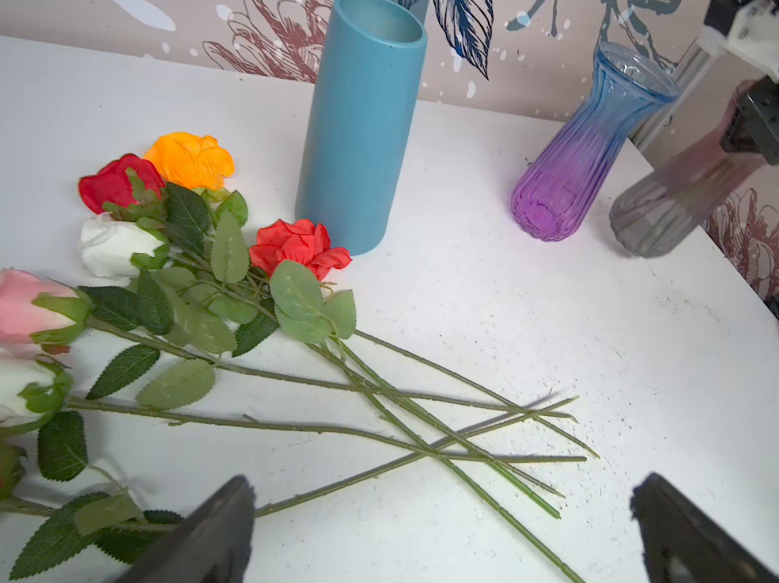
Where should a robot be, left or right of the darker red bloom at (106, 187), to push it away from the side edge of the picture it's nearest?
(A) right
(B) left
(B) left
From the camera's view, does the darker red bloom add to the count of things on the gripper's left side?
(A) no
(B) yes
(B) yes
